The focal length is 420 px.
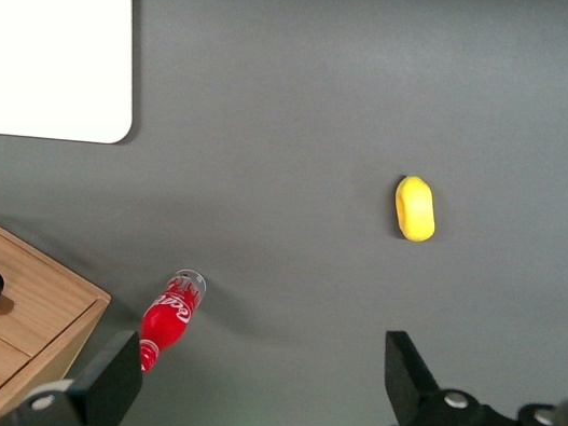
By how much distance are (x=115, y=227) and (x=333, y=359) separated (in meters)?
0.378

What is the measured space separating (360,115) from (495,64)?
179 mm

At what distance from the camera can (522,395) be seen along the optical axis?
64.1 centimetres

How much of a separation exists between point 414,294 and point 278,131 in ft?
0.999

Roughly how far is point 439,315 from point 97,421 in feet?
1.892

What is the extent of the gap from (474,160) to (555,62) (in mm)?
152

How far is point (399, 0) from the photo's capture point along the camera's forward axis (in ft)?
1.630

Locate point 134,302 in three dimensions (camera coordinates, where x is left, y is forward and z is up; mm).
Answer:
(225, 628, -134)

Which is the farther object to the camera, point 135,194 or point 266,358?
point 266,358

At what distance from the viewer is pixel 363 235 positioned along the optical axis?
0.582 metres

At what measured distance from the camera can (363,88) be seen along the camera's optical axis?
20.77 inches

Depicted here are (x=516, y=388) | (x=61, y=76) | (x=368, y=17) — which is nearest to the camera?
(x=368, y=17)

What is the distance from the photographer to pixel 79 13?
51.5 centimetres

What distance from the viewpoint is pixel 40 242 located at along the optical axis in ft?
2.000

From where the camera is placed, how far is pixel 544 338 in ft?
2.009

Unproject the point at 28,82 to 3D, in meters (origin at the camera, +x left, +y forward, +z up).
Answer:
(0.340, 0.542, 0.174)

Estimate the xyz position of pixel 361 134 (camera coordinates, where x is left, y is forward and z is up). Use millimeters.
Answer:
(-102, 544, 104)

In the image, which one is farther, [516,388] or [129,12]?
[516,388]

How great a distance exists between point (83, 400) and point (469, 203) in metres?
0.550

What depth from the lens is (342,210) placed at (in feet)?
1.882

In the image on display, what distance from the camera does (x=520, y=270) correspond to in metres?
0.585

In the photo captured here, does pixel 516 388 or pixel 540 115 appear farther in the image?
pixel 516 388

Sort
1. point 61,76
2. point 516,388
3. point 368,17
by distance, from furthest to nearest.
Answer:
1. point 516,388
2. point 61,76
3. point 368,17
